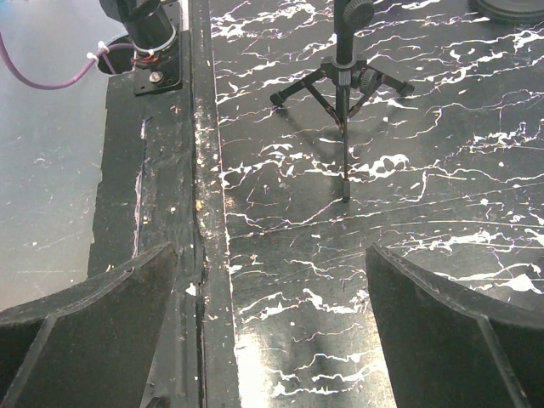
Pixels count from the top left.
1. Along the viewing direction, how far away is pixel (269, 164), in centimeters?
37.8 centimeters
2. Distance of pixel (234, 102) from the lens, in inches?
16.9 inches
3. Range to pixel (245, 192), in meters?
0.367 meters
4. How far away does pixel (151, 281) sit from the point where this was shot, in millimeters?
121 millimeters
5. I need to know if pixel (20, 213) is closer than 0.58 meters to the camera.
Yes
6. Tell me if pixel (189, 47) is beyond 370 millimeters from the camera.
Yes
